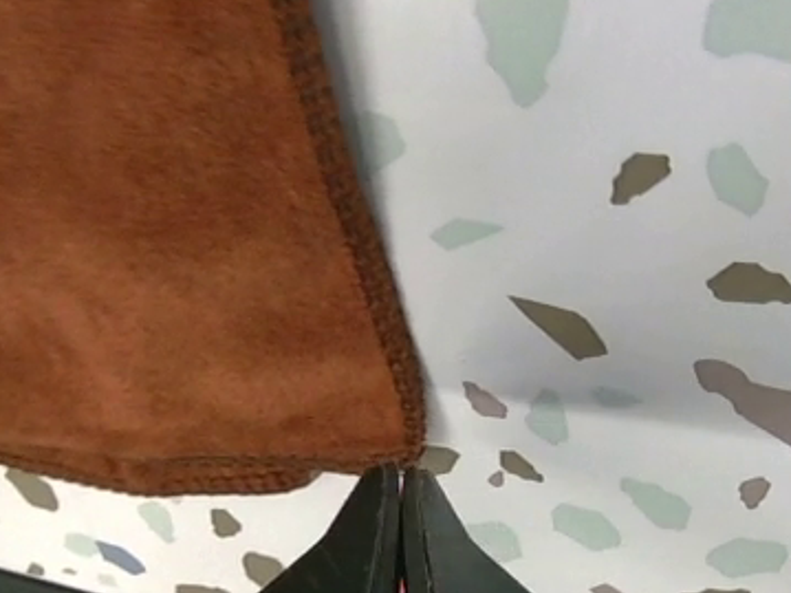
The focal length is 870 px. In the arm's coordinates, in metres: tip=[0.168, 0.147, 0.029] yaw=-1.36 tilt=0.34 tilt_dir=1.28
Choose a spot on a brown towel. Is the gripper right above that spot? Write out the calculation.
Brown towel: at (27, 212)
Going straight down, the gripper lands at: (442, 392)
Offset right in the image ~ -0.077 m
Offset up in the image ~ 0.032 m
Image right, in the arm's axes = (cos(yaw), sin(yaw)) = (cos(-1.36), sin(-1.36)) = (0.209, -0.978)
Image up, in the arm's axes = (-sin(yaw), cos(yaw)) = (0.978, 0.209)
Move = offset right * image right + offset up * image up = -0.077 * (0.209, -0.978) + 0.032 * (0.978, 0.209) = (0.015, 0.082) m
Goal = tip + move = (0.168, 0.147) + (0.015, 0.082) = (0.183, 0.229) m
Length of the move = sqrt(0.015**2 + 0.082**2) = 0.083 m
Lined up (within 0.02 m)? 0.083 >= 0.02, so no
